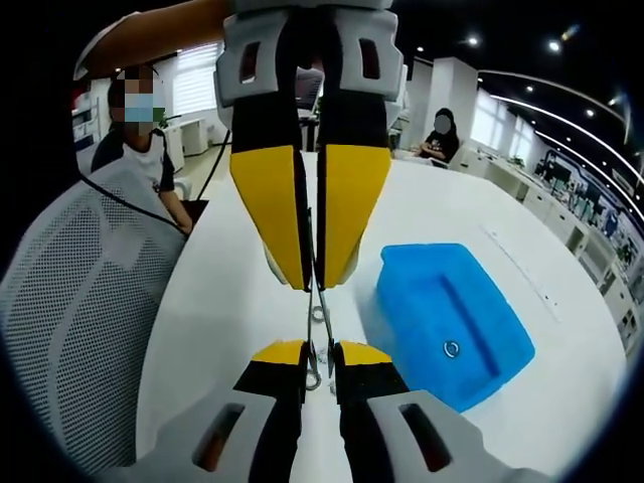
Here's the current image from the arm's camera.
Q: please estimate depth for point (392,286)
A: about 0.187 meters
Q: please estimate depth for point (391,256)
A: about 0.203 meters
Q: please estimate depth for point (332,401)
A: about 0.133 meters
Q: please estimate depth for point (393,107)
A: about 0.063 meters
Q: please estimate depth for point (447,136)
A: about 1.791 meters
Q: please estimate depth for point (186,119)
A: about 3.214 meters
